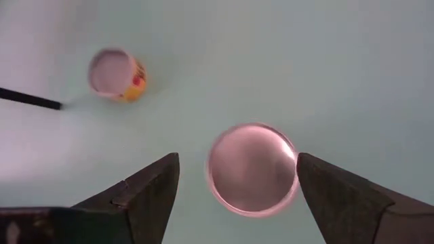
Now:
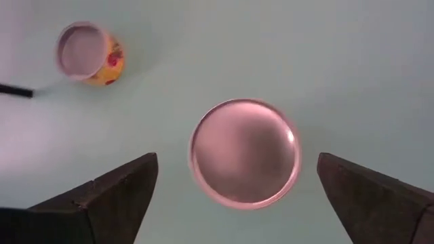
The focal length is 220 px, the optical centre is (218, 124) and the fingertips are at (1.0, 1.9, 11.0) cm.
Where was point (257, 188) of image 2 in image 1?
[261, 200]
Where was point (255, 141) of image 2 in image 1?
[262, 161]
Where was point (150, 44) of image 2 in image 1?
[170, 68]
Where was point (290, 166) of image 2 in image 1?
[290, 181]
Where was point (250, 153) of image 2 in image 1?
[258, 169]
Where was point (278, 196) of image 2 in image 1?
[278, 206]
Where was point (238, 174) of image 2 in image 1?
[246, 187]
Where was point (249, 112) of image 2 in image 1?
[260, 135]
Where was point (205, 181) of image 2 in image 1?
[217, 191]
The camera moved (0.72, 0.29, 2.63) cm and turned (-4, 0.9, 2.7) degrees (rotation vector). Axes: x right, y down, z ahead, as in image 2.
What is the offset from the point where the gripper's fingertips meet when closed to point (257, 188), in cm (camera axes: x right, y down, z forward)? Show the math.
In image 1: (261, 200)
Lens distortion: small
Corrected for the turn = (261, 200) rotated by (4, -0.9, -2.7) degrees = (260, 181)
Disparity in y = 181 − 188 = -7 px, too small to triangulate
Depth ≈ 12.4 cm
Right of the camera = (x − centre x) × depth / focal length = (257 − 218) × 12.4 / 220 = 2.2 cm
Down from the camera = (y − centre y) × depth / focal length = (188 − 124) × 12.4 / 220 = 3.6 cm
From the fingertips = (right, down, depth) − fingertips = (2.2, 3.6, 12.4) − (1.0, 1.9, 11.0) = (1.2, 1.7, 1.4) cm
Between the fingers? no
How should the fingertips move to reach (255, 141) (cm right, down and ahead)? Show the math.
In image 1: (262, 161)
Lens distortion: small
Corrected for the turn = (262, 161) rotated by (4, -0.9, -2.7) degrees = (259, 143)
Disparity in x = 259 − 255 = 4 px, too small to triangulate
Depth ≈ 12.6 cm
Right of the camera = (x − centre x) × depth / focal length = (255 − 218) × 12.6 / 220 = 2.1 cm
Down from the camera = (y − centre y) × depth / focal length = (141 − 124) × 12.6 / 220 = 1.0 cm
From the fingertips = (right, down, depth) − fingertips = (2.1, 1.0, 12.6) − (1.0, 1.9, 11.0) = (1.1, -0.9, 1.6) cm
Between the fingers? no
